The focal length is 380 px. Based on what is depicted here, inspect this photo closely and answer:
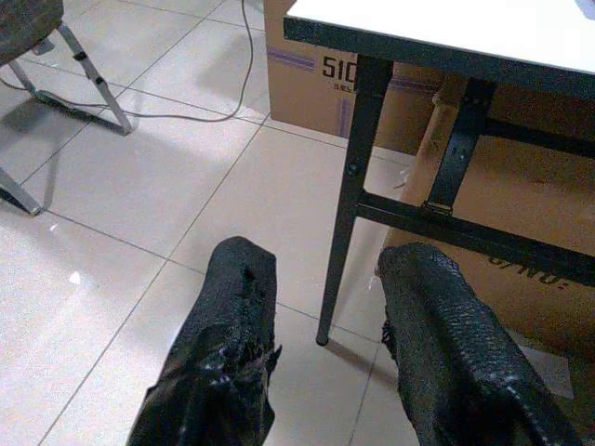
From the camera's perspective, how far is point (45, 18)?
859 millimetres

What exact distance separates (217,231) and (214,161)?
252 millimetres

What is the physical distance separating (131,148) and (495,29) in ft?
3.717

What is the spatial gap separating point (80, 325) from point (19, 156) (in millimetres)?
636

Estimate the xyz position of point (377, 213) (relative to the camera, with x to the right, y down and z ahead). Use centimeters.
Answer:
(10.1, -0.8, 48.0)

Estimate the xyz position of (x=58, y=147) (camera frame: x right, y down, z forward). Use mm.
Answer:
(-748, -224, 1172)

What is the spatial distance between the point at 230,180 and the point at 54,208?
487 millimetres

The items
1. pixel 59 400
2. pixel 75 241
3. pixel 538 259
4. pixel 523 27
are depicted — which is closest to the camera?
pixel 523 27

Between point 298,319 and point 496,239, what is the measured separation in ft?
1.705

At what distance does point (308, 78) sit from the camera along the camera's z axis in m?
1.029

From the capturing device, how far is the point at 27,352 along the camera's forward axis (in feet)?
2.704

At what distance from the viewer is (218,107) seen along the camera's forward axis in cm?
126.5

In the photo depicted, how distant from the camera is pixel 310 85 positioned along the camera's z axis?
104.8 centimetres

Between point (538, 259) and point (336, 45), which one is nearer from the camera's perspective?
point (336, 45)

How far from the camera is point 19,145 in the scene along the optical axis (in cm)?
118.0

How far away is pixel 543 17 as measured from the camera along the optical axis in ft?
0.802

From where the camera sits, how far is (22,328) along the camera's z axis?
85.3cm

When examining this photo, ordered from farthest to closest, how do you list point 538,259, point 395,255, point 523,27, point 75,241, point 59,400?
1. point 75,241
2. point 59,400
3. point 538,259
4. point 523,27
5. point 395,255

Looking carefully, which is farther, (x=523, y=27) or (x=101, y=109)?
(x=101, y=109)

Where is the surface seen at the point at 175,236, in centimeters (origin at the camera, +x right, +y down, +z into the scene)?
(-32.0, 4.5, 98.3)

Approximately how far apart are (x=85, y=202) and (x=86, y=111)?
40.0 cm

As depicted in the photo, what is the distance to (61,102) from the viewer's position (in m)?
1.269

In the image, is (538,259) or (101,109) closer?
(538,259)
